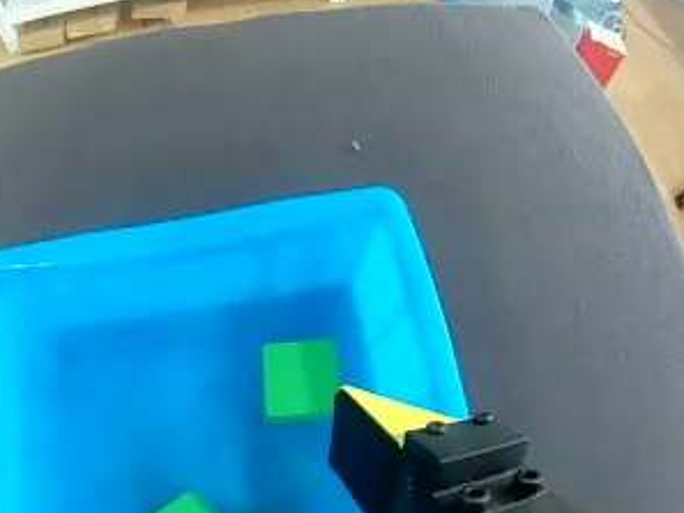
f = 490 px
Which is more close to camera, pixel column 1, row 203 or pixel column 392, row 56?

pixel column 1, row 203

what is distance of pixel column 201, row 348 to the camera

21.3 cm

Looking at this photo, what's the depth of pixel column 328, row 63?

30.9 cm

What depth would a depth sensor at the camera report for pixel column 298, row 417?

18.3 cm

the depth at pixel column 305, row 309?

22.8 cm

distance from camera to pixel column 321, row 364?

18.8 cm

